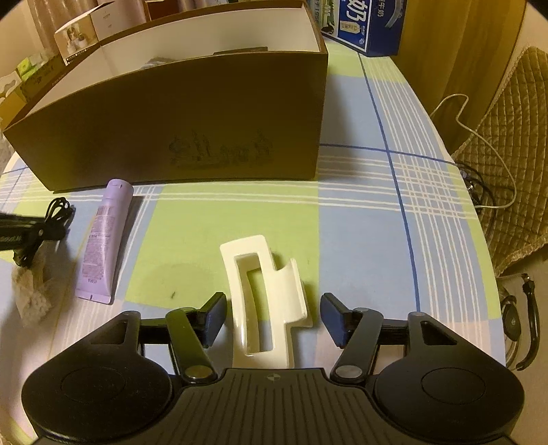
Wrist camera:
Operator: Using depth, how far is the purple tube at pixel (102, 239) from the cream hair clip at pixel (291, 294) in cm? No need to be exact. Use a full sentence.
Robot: In the real scene, the purple tube at pixel (102, 239) and the cream hair clip at pixel (291, 294) are separated by 16 centimetres, point to point.
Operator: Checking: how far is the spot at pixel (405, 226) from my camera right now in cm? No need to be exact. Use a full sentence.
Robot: The image puts the spot at pixel (405, 226) at a depth of 19 centimetres.
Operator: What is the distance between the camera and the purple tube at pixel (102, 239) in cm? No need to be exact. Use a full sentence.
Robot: The range from the camera to the purple tube at pixel (102, 239) is 18 centimetres.
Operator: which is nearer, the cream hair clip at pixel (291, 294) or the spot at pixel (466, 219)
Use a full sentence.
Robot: From the camera's viewpoint, the closer of the cream hair clip at pixel (291, 294) and the spot at pixel (466, 219) is the cream hair clip at pixel (291, 294).
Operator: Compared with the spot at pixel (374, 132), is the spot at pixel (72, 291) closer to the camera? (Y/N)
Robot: Y
